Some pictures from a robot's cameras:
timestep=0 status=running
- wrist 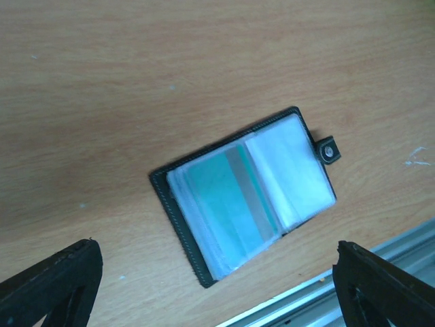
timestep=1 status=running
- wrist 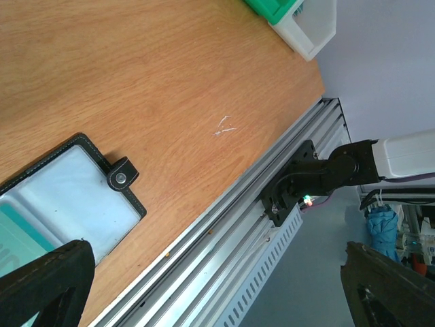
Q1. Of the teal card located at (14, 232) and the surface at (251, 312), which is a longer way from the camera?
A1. Farther: the surface at (251, 312)

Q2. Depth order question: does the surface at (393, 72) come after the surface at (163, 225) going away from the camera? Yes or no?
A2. yes

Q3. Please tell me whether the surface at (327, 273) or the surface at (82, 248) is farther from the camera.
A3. The surface at (327, 273) is further.

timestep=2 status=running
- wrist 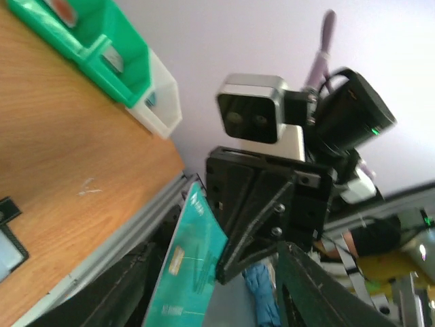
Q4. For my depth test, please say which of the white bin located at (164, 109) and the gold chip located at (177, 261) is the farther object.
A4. I'd go with the white bin.

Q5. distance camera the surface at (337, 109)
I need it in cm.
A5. Close to 23.4 cm.

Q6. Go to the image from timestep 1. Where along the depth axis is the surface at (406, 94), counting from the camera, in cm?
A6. The surface at (406, 94) sits about 58.3 cm away.

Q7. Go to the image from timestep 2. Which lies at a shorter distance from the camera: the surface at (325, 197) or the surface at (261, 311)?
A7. Looks like the surface at (325, 197).

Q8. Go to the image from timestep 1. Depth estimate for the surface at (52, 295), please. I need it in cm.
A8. Approximately 7.3 cm.

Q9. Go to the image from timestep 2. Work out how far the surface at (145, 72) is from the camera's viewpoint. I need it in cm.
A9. About 55.5 cm.

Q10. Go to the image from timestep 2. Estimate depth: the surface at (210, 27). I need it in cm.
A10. 68.4 cm from the camera.

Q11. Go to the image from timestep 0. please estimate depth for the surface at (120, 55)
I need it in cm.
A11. Looks like 20.8 cm.

